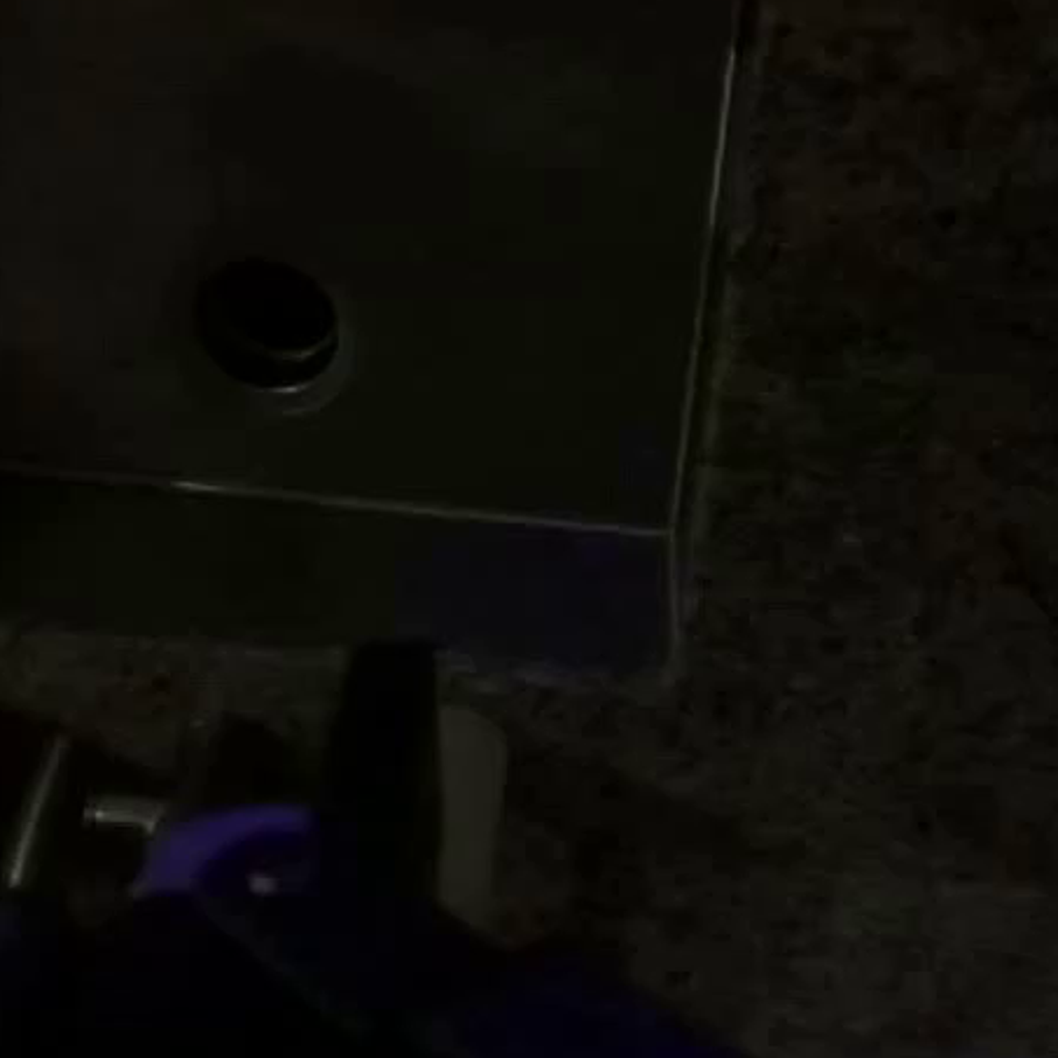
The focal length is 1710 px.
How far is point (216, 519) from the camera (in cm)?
105.0
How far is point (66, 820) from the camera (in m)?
0.679
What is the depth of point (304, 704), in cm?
97.7
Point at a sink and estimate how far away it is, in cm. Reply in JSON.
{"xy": [489, 216], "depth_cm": 96.7}
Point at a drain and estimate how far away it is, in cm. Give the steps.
Location: (272, 323)
Opposite edges: (195, 289), (337, 360)
Apparent size = sqrt((337 - 195)**2 + (360 - 289)**2) = 159 px
Physical size ~ 9.3 cm
Distance from the camera = focal length * physical size / apparent size = 1710 * 9.3 / 159 = 100.0 cm
